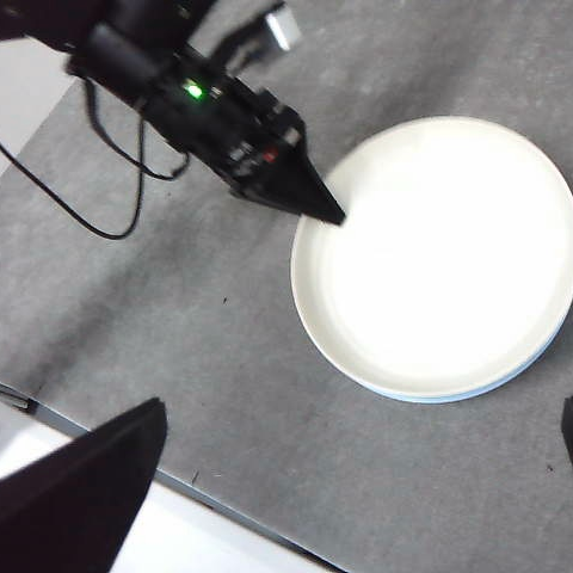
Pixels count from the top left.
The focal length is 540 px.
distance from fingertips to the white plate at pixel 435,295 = 0.287 m
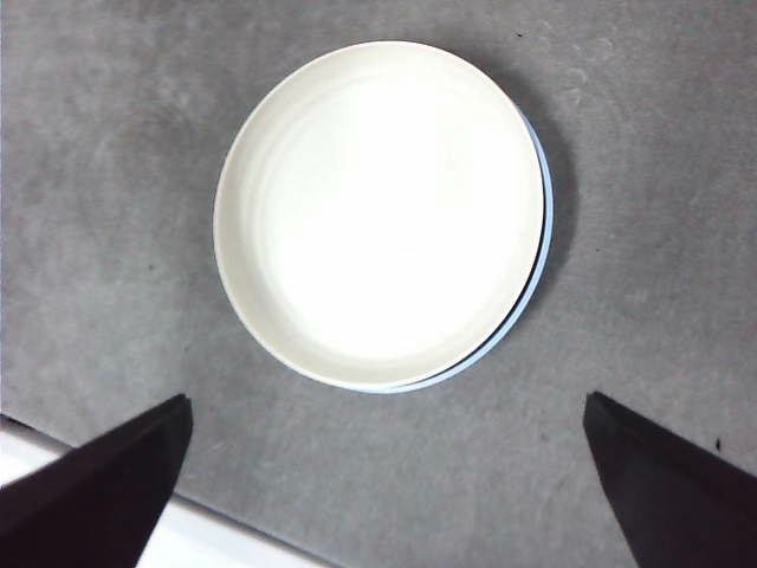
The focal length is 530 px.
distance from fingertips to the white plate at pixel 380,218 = 0.230 m
